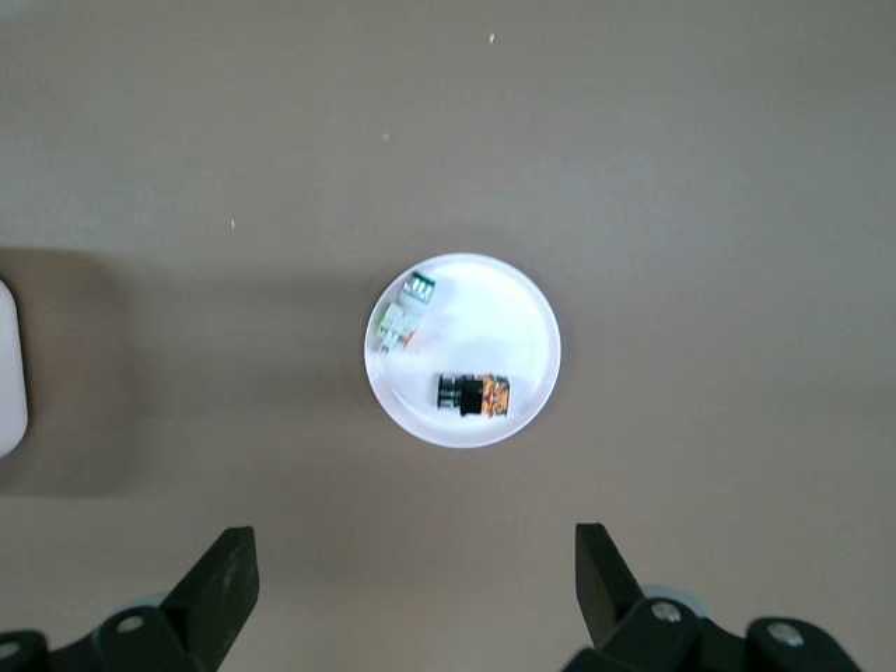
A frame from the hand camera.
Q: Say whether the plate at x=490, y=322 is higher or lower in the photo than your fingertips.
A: higher
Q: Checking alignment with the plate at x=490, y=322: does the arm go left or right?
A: right
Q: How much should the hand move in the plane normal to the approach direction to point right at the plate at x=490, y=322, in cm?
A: 5.2 right; 3.3 up
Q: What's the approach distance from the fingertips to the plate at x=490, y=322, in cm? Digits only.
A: 36.3
